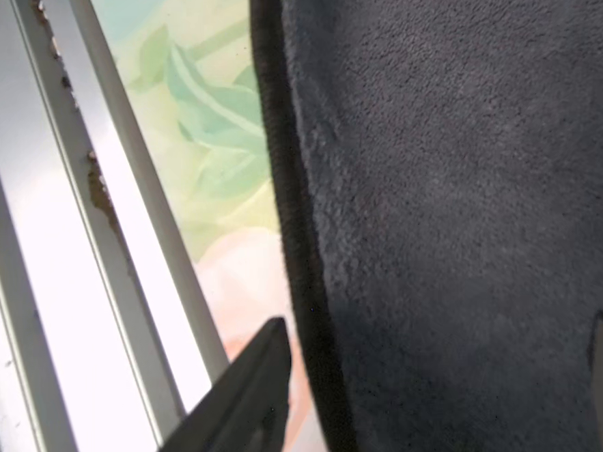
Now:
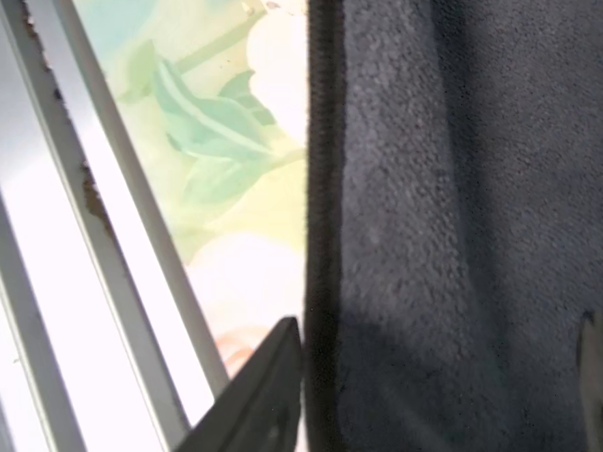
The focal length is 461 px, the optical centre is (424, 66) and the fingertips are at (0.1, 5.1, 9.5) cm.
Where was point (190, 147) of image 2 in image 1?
[203, 137]
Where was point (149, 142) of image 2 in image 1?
[159, 131]
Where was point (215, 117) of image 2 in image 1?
[229, 106]
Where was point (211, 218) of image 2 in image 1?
[223, 212]
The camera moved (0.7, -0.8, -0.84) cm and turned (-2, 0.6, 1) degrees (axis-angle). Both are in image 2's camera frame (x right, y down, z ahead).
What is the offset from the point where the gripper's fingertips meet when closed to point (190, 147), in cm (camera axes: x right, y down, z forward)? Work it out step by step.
Same point in image 1: (203, 137)
Lens distortion: small
With the camera's turn undone = (203, 137) rotated by (2, -0.6, -1) degrees = (199, 125)
Parallax in y = 125 - 147 = -22 px
Pixels from centre = 125 - 66 = 59 px
Depth = (focal length × move down - pixels from centre × move ahead) / parallax = (461 × (-0.8) - 59 × (-0.84)) / (-22) = (-368.8 - (-49.56)) / (-22) = -319.24 / (-22) = 14.5 cm
Right of the camera ≈ -7.4 cm
Down from the camera ≈ 2.4 cm
Offset = (right, down, depth) - fingertips = (-7.4, 2.4, 14.5) - (0.1, 5.1, 9.5) = (-7.5, -2.7, 5.0) cm
Between the fingers? no
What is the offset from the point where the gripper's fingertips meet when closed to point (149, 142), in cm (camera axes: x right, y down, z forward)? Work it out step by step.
Same point in image 1: (159, 131)
Lens distortion: small
With the camera's turn undone = (159, 131) rotated by (2, -0.6, -1) degrees = (155, 120)
Parallax in y = 120 - 142 = -22 px
Pixels from centre = 120 - 66 = 54 px
Depth = (focal length × move down - pixels from centre × move ahead) / parallax = (461 × (-0.8) - 54 × (-0.84)) / (-22) = (-368.8 - (-45.36)) / (-22) = -323.44 / (-22) = 14.7 cm
Right of the camera = (x - centre x) × depth / focal length = (149 - 424) × 14.7 / 461 = -8.8 cm
Down from the camera = (y - centre y) × depth / focal length = (142 - 66) × 14.7 / 461 = 2.4 cm
Offset = (right, down, depth) - fingertips = (-8.8, 2.4, 14.7) - (0.1, 5.1, 9.5) = (-8.9, -2.7, 5.2) cm
Between the fingers? no
